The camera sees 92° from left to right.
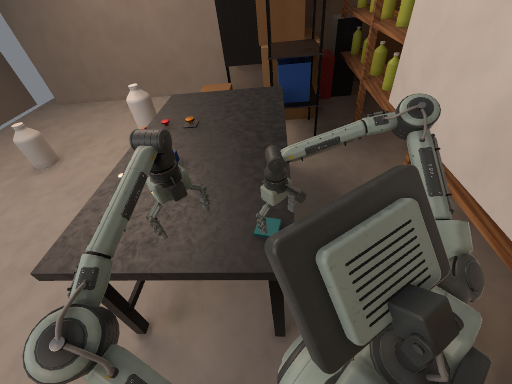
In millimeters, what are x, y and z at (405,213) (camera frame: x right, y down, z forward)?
(197, 28, 324)

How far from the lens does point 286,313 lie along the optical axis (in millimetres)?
1415

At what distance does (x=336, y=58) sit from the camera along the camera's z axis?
3.276 metres

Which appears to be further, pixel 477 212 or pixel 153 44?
pixel 153 44

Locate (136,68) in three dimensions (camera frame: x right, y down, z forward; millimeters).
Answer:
(-1954, -2019, 4032)

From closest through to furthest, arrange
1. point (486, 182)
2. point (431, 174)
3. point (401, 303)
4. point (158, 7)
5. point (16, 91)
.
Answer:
point (401, 303) < point (431, 174) < point (486, 182) < point (158, 7) < point (16, 91)

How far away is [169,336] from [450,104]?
1.845 metres

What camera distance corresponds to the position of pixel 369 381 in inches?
12.86

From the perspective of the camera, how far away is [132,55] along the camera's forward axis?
390.4cm

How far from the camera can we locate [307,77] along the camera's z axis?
7.665 feet

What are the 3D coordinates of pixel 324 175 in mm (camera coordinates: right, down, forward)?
(639, -154, 2299)

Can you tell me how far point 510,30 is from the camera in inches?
32.37

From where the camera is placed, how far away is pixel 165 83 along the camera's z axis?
4.171 meters

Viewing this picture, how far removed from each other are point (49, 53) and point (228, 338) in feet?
16.653

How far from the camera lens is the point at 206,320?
4.687 ft

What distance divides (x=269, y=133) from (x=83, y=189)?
2.124 m

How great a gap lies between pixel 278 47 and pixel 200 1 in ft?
6.032

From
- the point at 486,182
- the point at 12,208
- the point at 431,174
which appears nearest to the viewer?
the point at 431,174

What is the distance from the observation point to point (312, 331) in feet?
0.956

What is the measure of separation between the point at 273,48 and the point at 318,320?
8.652ft

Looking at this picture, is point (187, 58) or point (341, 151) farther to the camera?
point (187, 58)

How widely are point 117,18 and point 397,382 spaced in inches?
189.36

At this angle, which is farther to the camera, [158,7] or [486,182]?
[158,7]
